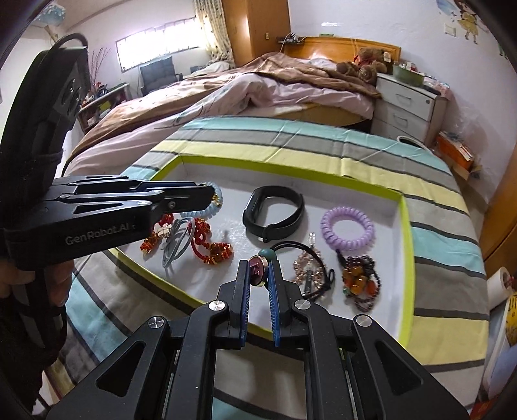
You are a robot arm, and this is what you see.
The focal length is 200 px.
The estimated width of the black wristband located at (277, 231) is 5.2 cm.
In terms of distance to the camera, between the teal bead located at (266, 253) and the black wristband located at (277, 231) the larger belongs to the black wristband.
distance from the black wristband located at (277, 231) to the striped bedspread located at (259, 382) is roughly 12.3 cm
